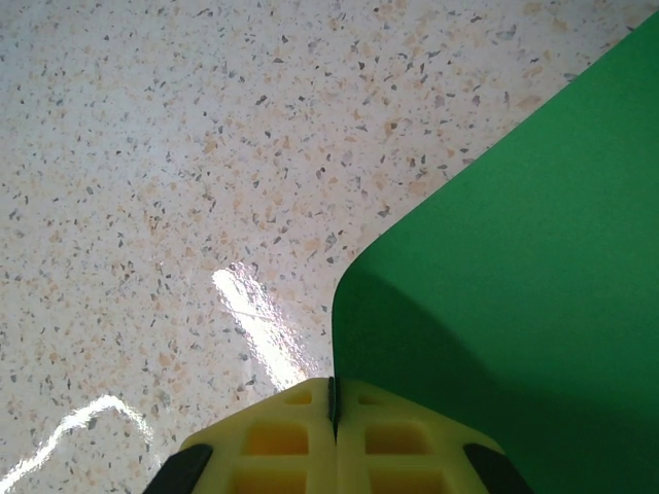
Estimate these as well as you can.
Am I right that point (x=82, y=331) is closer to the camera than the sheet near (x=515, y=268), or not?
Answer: No
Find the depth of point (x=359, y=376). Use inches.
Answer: Point (x=359, y=376) sits about 3.9 inches away.
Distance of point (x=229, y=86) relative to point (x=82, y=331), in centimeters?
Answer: Best guess: 10.9 centimeters.
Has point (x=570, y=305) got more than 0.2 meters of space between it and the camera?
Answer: No
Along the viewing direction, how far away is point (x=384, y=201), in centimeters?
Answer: Around 11.7 centimeters.
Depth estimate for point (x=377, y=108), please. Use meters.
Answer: About 0.121 meters.
